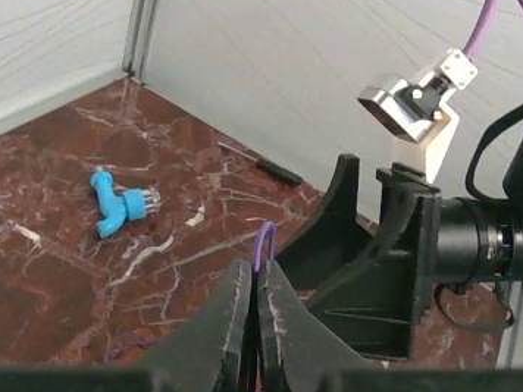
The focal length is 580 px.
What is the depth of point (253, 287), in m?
0.12
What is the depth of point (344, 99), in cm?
86.9
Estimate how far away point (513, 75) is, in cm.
74.0
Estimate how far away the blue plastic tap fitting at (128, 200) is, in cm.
68.5
